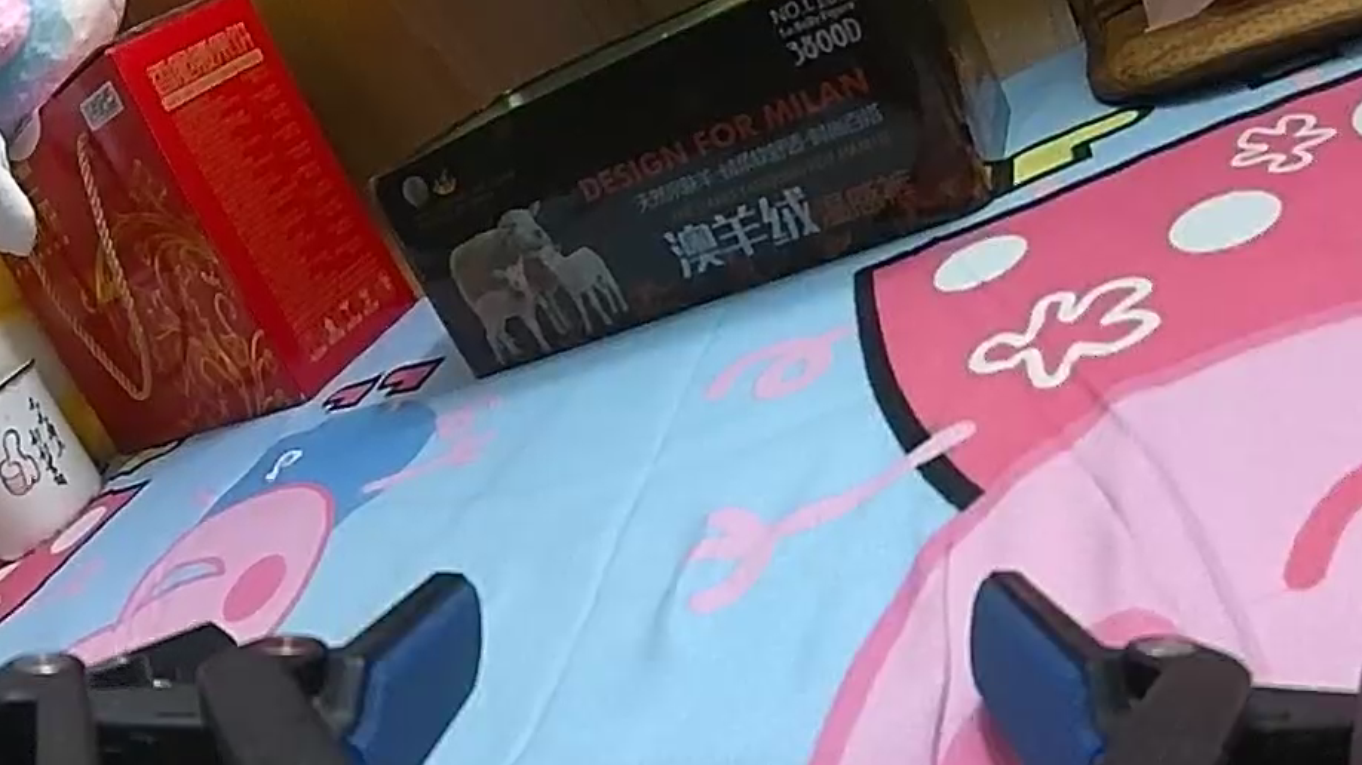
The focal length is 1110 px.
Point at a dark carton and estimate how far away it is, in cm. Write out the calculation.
Pixel: (818, 113)
Endpoints: (641, 32), (747, 285)
Span in pixels = sqrt((747 - 641)**2 + (285 - 32)**2) = 274 px
Real span ~ 8.7 cm
Distance = focal length * real span / span in pixels = 1110 * 8.7 / 274 = 35.2 cm
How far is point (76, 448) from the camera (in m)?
0.539
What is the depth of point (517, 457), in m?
0.328
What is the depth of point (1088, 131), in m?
0.343
